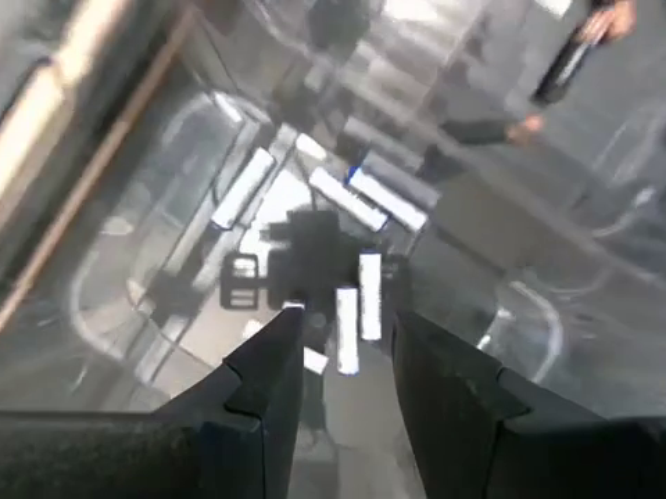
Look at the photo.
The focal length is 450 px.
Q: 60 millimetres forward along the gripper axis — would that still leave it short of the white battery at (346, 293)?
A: yes
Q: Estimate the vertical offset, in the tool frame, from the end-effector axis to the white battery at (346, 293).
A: down: 34 millimetres
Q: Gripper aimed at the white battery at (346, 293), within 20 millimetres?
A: no
